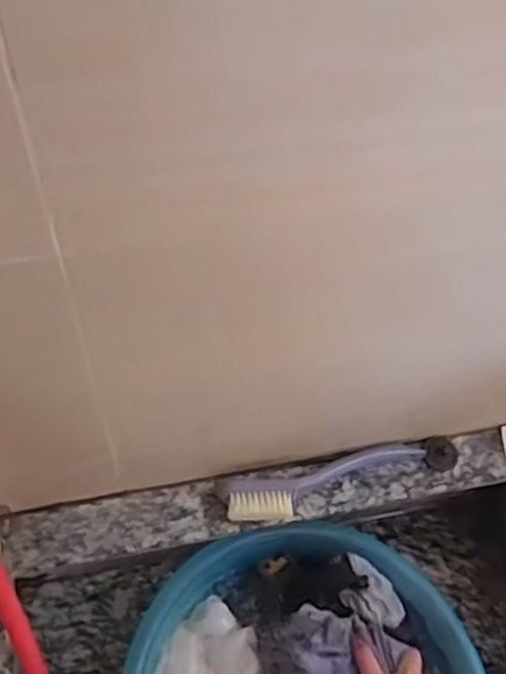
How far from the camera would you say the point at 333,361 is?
77.0 centimetres

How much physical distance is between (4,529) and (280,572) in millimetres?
293

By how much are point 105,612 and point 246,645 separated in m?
0.187

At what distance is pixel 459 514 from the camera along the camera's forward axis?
0.893m

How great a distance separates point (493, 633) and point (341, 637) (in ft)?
0.821

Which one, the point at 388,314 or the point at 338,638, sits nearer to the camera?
the point at 338,638

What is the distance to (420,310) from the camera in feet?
2.430

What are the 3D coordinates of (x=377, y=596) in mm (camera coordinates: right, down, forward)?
(128, 268, 715)

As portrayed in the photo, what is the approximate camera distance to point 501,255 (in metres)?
0.688

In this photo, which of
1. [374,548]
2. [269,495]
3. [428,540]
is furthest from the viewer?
[428,540]

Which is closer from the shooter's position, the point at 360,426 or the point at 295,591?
the point at 295,591

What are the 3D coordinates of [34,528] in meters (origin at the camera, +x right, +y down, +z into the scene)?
(-0.219, 0.191, 0.678)

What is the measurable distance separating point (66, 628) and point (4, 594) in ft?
0.853

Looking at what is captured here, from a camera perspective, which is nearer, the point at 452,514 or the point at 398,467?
the point at 398,467

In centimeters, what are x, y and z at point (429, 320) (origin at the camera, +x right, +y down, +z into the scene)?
(19.4, -1.9, 74.0)

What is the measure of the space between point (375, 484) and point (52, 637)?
0.404 metres

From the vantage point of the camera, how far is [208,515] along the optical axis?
0.697 m

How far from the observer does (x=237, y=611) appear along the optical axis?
732 mm

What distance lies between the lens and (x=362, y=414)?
786 mm

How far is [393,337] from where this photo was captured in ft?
2.478

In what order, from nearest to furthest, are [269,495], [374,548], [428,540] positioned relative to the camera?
[269,495], [374,548], [428,540]

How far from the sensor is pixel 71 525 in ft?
2.226

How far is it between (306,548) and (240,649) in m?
0.123
